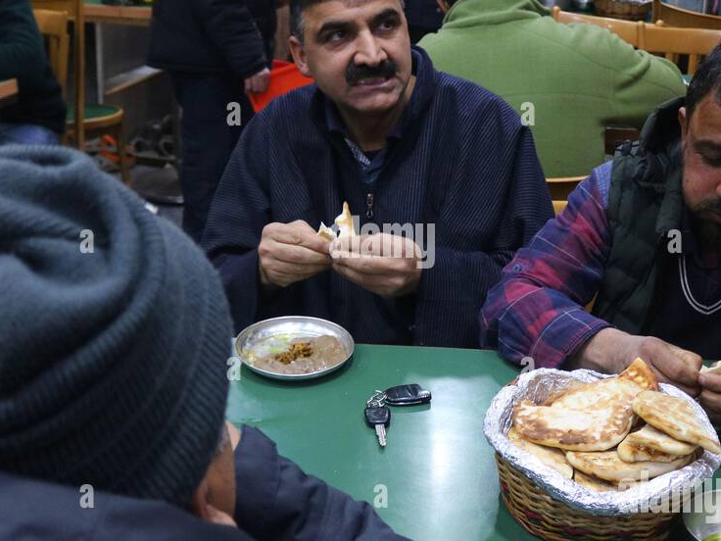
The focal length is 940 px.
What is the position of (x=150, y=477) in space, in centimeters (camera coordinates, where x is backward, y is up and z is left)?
(-80, -18, 18)

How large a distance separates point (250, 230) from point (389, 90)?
1.67 ft

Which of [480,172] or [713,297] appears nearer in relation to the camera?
[713,297]

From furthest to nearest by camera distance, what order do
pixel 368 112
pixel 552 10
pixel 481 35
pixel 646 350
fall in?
pixel 552 10 → pixel 481 35 → pixel 368 112 → pixel 646 350

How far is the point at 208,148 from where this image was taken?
4.49 m

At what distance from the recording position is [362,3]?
2.41 m

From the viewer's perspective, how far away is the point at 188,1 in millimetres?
4285

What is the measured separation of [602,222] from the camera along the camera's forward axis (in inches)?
80.5

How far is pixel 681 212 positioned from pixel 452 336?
62 centimetres

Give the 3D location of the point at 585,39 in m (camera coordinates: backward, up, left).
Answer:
(-3.22, 0.79, -0.77)

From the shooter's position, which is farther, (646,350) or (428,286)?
(428,286)

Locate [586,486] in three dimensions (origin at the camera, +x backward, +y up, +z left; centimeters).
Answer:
(-136, -31, -33)

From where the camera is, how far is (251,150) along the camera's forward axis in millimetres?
2506

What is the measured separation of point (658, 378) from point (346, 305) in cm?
95

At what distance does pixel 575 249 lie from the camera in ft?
6.74

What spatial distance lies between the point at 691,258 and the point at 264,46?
3223 millimetres

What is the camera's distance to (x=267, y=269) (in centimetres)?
219

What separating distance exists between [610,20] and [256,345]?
295cm

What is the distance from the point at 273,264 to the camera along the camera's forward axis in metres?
2.17

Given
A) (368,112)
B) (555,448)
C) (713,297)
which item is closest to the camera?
(555,448)

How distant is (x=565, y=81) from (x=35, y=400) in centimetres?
272

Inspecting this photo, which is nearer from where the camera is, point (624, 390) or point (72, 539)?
point (72, 539)

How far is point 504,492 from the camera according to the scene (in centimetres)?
148
